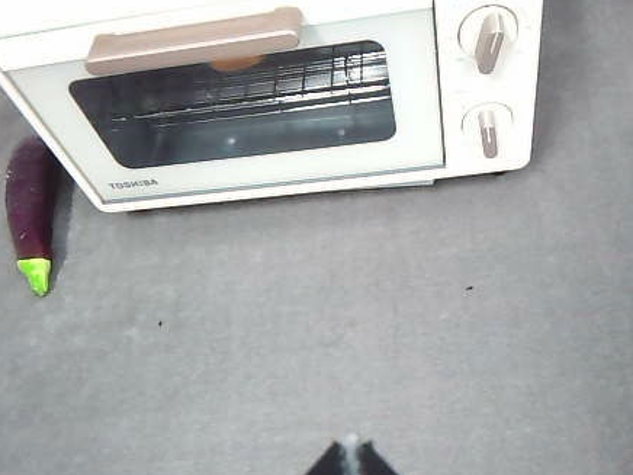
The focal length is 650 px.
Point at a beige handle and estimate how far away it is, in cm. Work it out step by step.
Location: (251, 35)
Endpoints: (88, 59), (301, 26)
Apparent size = √((301 - 88)² + (59 - 26)²) = 216 px
Real size ≈ 13.0 cm
Depth = focal length · real size / apparent size = 650 · 13.0 / 216 = 39.1 cm
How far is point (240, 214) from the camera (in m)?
0.568
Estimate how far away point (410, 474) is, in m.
0.436
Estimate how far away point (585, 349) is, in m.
0.461
